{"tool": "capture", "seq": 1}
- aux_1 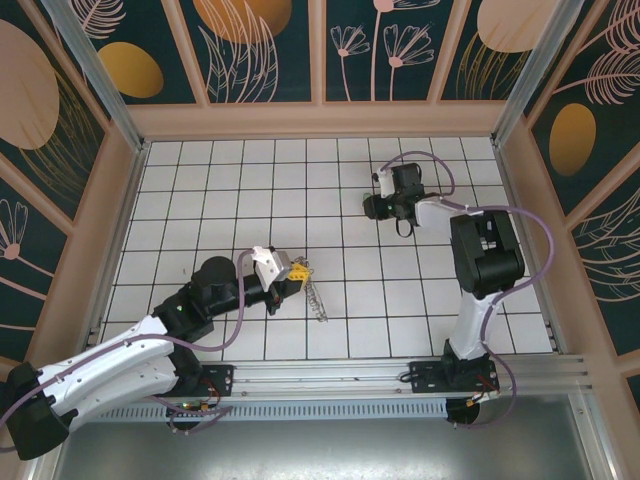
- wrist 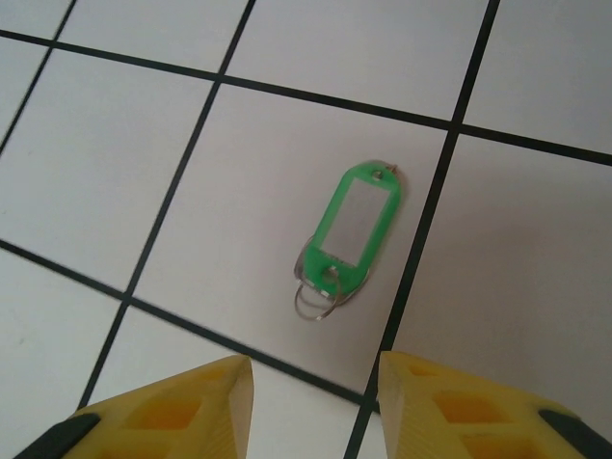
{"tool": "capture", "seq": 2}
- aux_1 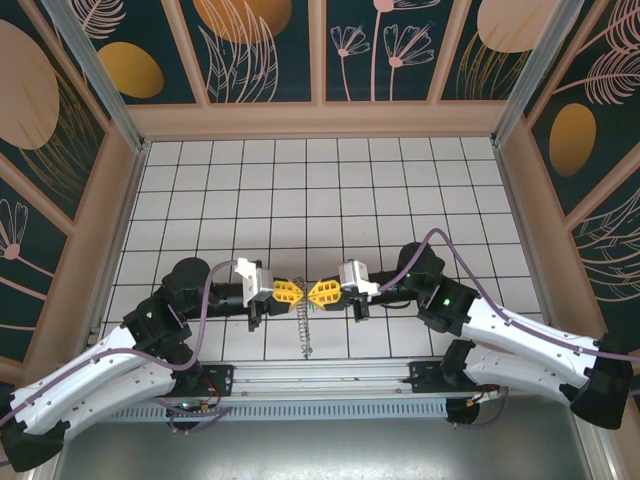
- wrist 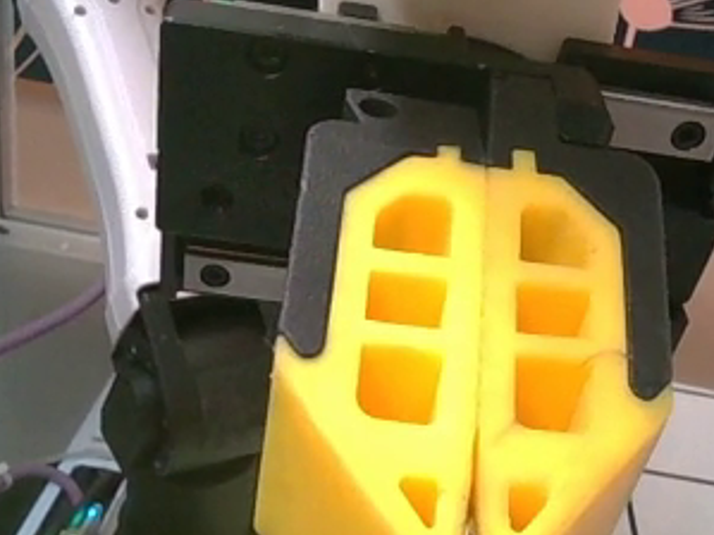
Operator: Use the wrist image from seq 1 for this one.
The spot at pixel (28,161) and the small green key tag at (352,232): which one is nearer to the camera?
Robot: small green key tag at (352,232)
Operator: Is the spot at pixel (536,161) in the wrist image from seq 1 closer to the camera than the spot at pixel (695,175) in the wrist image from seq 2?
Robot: Yes.
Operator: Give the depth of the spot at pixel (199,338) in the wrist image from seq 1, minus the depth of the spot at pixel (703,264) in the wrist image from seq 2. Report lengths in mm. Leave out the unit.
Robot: -34
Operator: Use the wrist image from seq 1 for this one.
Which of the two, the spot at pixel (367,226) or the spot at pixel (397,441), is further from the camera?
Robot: spot at pixel (367,226)
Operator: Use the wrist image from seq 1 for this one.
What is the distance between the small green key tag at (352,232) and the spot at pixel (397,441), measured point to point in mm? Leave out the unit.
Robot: 72
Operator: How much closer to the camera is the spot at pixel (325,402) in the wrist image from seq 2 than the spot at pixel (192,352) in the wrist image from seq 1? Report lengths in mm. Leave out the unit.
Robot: 29
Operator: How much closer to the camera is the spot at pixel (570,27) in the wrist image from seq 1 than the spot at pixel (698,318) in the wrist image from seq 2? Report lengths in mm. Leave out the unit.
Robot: 602
